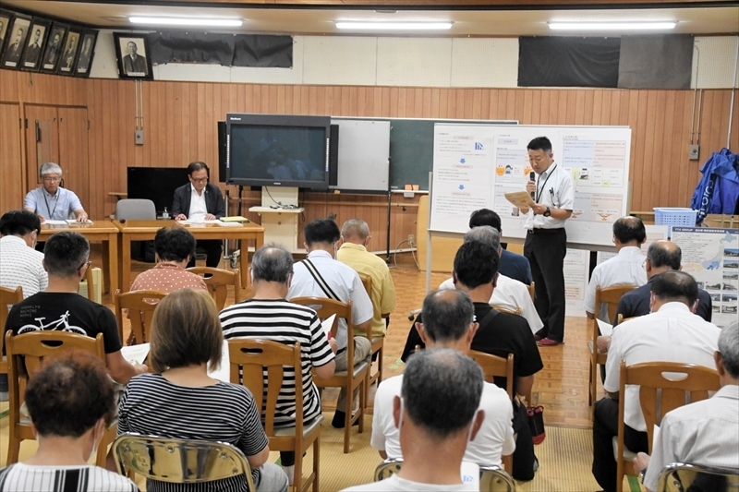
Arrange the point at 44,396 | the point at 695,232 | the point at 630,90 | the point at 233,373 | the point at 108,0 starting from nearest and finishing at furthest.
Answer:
the point at 44,396 → the point at 233,373 → the point at 695,232 → the point at 108,0 → the point at 630,90

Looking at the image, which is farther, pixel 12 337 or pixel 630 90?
pixel 630 90

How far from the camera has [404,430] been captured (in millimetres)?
1689

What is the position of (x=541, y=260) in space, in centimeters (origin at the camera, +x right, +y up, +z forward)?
(148, -13, 668)

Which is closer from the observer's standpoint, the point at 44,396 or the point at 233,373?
the point at 44,396

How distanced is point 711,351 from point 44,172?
6458 mm

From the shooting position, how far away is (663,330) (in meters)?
3.24

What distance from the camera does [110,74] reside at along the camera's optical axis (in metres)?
11.1

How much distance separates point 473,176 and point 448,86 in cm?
379

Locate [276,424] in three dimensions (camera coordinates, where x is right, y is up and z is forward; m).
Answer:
(-0.41, -0.79, 3.42)

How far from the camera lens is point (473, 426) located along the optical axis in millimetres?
1714

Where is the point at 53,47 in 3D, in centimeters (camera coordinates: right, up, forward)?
(-411, 258, 1008)

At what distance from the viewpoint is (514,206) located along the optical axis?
699cm

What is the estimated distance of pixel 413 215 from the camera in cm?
1088

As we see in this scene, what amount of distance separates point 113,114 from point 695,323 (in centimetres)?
968

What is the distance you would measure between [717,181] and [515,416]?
7046 millimetres

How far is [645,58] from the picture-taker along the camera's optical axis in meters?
10.1

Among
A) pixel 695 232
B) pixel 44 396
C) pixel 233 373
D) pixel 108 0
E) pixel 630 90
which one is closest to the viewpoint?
pixel 44 396

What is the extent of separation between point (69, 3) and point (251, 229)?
11.6 feet

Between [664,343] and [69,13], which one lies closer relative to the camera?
[664,343]

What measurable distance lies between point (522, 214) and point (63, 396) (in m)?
5.80

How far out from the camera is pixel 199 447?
2.29 metres

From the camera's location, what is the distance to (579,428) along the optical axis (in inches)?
191
